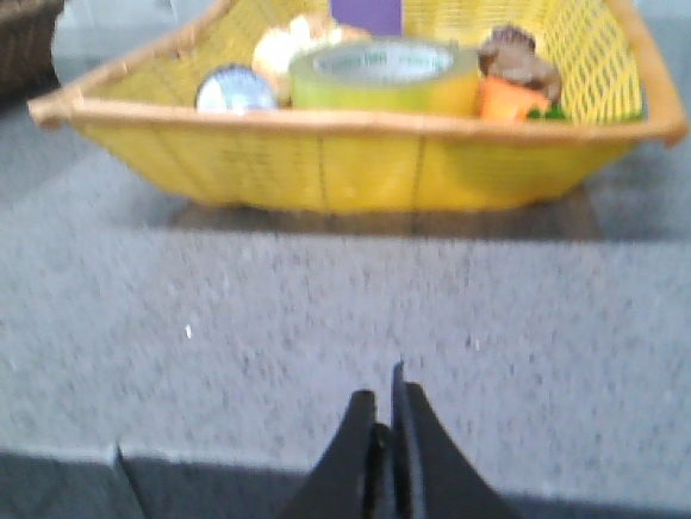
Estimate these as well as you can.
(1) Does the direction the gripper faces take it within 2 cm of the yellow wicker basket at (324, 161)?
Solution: no
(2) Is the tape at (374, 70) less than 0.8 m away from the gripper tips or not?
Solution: yes
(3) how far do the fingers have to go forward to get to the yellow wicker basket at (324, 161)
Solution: Something like 7.0 in.
